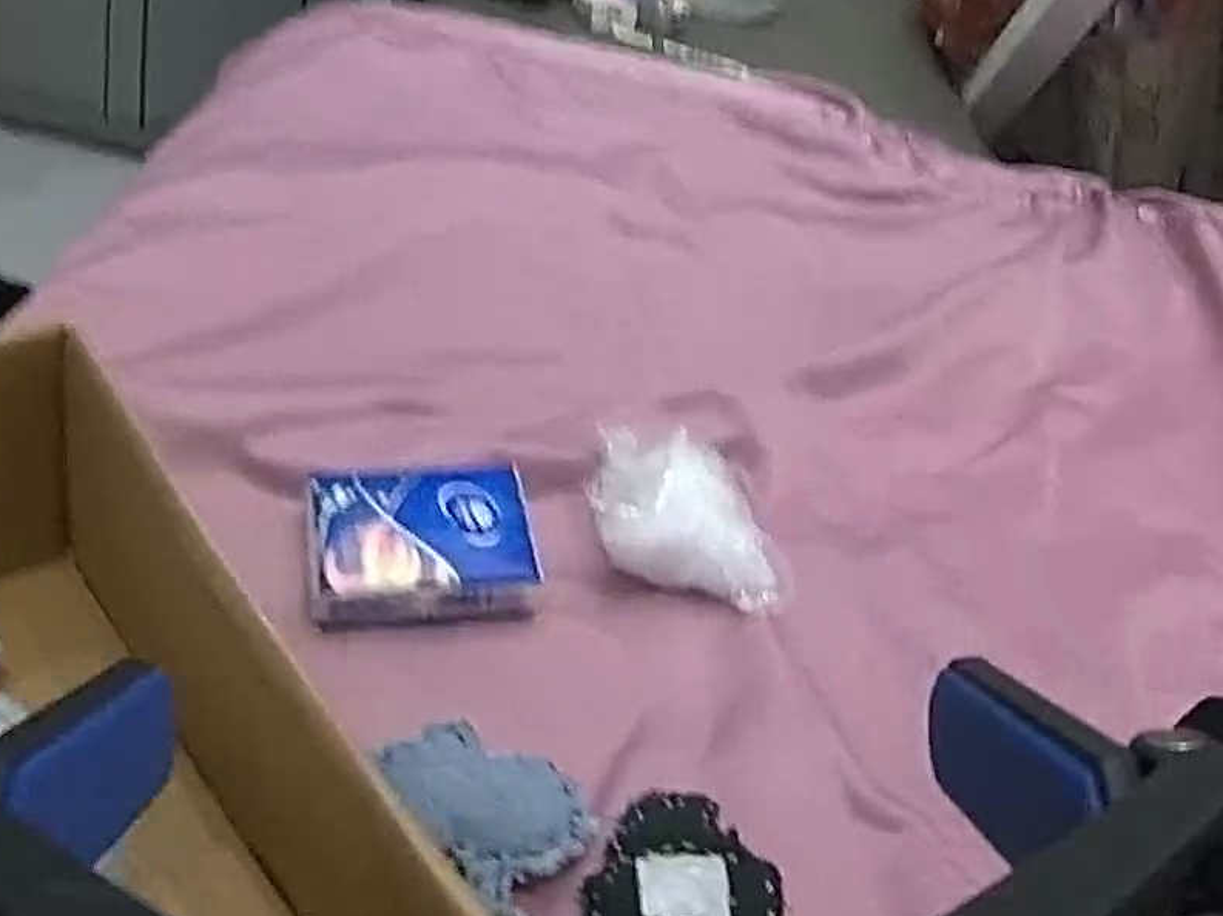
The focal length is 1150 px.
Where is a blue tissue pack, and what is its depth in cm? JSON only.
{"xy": [401, 540], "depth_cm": 36.9}
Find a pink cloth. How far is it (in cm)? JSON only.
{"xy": [1078, 435], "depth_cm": 50.2}
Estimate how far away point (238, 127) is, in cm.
56.7
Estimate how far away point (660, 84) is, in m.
0.675
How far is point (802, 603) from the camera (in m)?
0.396
